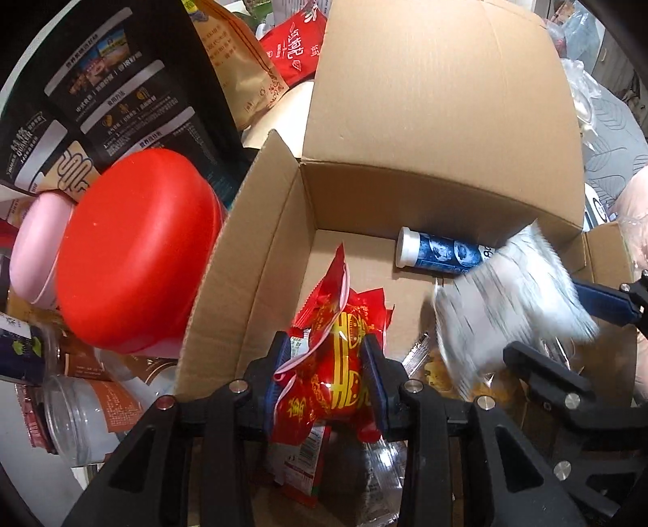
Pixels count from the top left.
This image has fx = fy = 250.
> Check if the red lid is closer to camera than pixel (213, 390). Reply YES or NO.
YES
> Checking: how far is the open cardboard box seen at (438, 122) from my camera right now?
Maybe 127 mm.
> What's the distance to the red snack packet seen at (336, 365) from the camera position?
Approximately 107 mm.
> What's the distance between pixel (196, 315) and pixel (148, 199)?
It's about 49 mm.
